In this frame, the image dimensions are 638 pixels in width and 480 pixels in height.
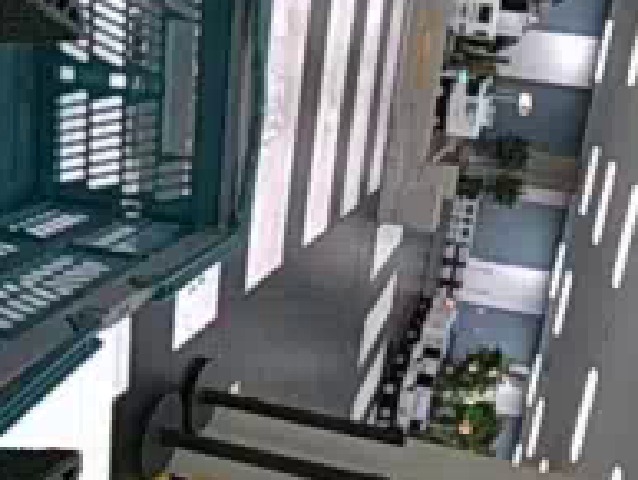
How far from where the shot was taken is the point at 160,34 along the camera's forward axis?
482 millimetres

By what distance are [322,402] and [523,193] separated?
7101mm

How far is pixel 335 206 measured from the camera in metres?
4.953

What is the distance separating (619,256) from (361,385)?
3.453m

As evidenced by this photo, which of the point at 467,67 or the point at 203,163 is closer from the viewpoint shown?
the point at 203,163

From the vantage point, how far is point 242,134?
47.8 centimetres

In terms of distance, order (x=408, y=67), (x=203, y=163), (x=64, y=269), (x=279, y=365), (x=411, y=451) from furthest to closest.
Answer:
1. (x=408, y=67)
2. (x=279, y=365)
3. (x=411, y=451)
4. (x=203, y=163)
5. (x=64, y=269)

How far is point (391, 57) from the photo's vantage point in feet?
19.413

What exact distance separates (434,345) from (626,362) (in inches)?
150.15

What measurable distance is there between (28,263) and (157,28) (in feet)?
0.578

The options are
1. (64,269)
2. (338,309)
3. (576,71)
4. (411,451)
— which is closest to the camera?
(64,269)

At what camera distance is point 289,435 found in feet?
10.568

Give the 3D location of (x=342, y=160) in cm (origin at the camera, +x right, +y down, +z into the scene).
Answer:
(16.0, -53.3, 483.9)

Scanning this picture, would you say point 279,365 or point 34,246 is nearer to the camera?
point 34,246

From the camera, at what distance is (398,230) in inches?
324.06

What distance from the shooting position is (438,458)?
3.116m

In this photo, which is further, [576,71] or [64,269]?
[576,71]

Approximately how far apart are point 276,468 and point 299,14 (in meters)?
2.060

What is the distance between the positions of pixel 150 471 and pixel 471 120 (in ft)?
24.024

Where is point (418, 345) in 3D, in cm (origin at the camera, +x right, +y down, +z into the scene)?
(146.0, 155.5, 1046.5)

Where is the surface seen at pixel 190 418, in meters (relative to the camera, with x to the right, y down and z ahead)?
(-0.522, 0.729, 2.939)

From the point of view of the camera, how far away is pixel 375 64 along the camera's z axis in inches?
208.19

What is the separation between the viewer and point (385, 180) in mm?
6743
